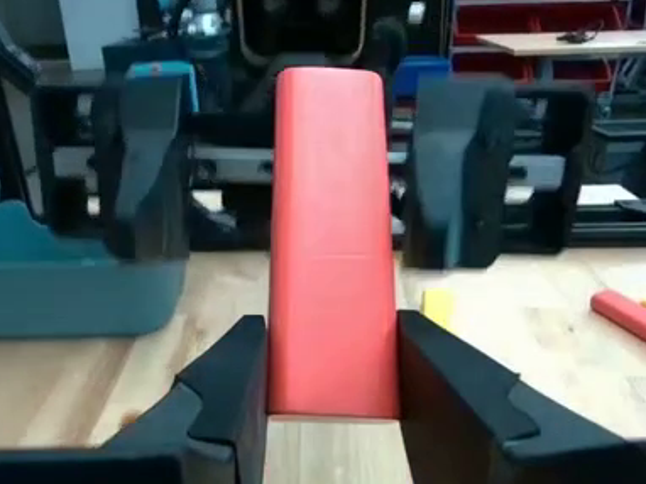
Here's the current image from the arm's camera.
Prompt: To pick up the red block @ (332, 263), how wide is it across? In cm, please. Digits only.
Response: 2.3

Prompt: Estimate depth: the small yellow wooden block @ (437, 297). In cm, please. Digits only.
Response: 47.8

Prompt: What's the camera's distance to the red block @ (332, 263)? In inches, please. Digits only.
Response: 4.2

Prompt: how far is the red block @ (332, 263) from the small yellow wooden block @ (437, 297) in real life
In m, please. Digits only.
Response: 0.396

